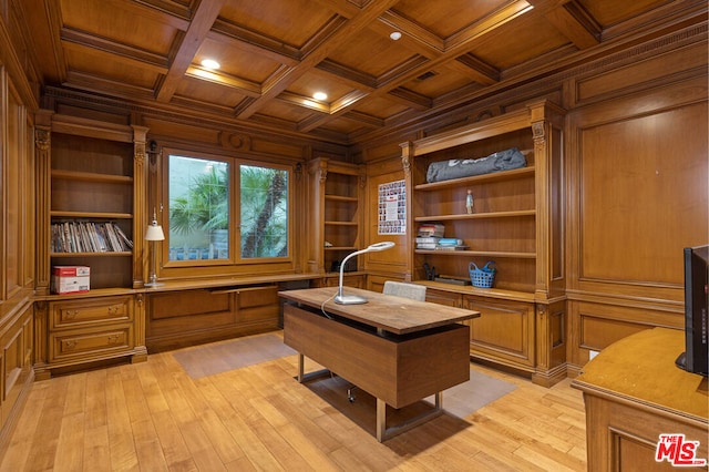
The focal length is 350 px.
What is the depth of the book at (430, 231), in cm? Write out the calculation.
Edge pixels: (417, 229), (444, 230)
Actual size ≈ 32.8 cm
Size in the image = √((444 − 417)² + (230 − 229)²) = 27 px
Distance = focal length × actual size / size in the image = 350 × 32.8 / 27 = 425.2 cm
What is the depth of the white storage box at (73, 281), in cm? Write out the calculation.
Edge pixels: (51, 280), (90, 280)
Actual size ≈ 36.3 cm
Size in the image = 90 − 51 = 39 px
Distance = focal length × actual size / size in the image = 350 × 36.3 / 39 = 325.8 cm
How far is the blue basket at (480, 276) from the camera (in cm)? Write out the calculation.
Edge pixels: (468, 274), (495, 274)
Actual size ≈ 27.9 cm
Size in the image = 495 − 468 = 27 px
Distance = focal length × actual size / size in the image = 350 × 27.9 / 27 = 361.7 cm
